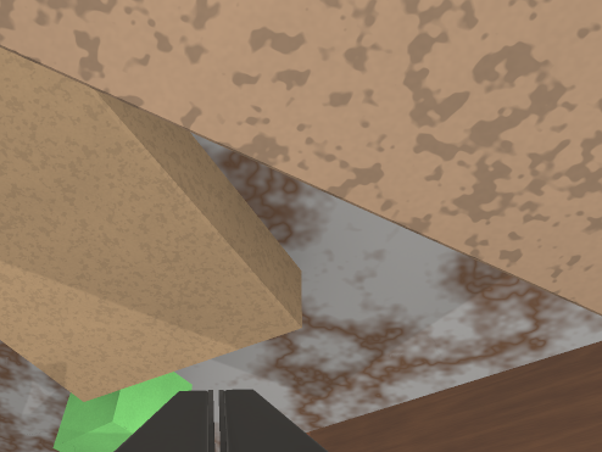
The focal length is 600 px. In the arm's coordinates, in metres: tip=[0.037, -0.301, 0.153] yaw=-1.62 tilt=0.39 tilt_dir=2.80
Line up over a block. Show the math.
Block: pixel (112, 418)
Spot straight below the gripper: (245, 147)
Offset right in the picture ≈ -0.043 m
Offset up in the picture ≈ -0.095 m
Picture right, in the arm's axes = (cos(yaw), sin(yaw)) = (cos(-1.62), sin(-1.62)) = (-0.049, -0.999)
Picture up, in the arm's axes = (-sin(yaw), cos(yaw)) = (0.999, -0.049)
Move = offset right × picture right + offset up × picture up = -0.043 × (-0.049, -0.999) + (-0.095) × (0.999, -0.049) = (-0.093, 0.048) m
Goal = tip + move = (0.037, -0.301) + (-0.093, 0.048) = (-0.056, -0.253) m
Distance to move = √((-0.093)² + 0.048²) = 0.105 m
Lined up already (within 0.02 m)? 0.105 ≥ 0.02, so no
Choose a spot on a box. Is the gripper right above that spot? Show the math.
Box: pixel (40, 202)
Spot straight below the gripper: (245, 147)
Offset right in the picture ≈ -0.053 m
Offset up in the picture ≈ -0.003 m
Picture right, in the arm's axes = (cos(yaw), sin(yaw)) = (cos(-1.62), sin(-1.62)) = (-0.049, -0.999)
Picture up, in the arm's axes = (-sin(yaw), cos(yaw)) = (0.999, -0.049)
Move = offset right × picture right + offset up × picture up = -0.053 × (-0.049, -0.999) + (-0.003) × (0.999, -0.049) = (0.000, 0.053) m
Goal = tip + move = (0.037, -0.301) + (0.000, 0.053) = (0.037, -0.248) m
Distance to move = √(0.000² + 0.053²) = 0.053 m
Lined up (within 0.02 m)? 0.053 ≥ 0.02, so no
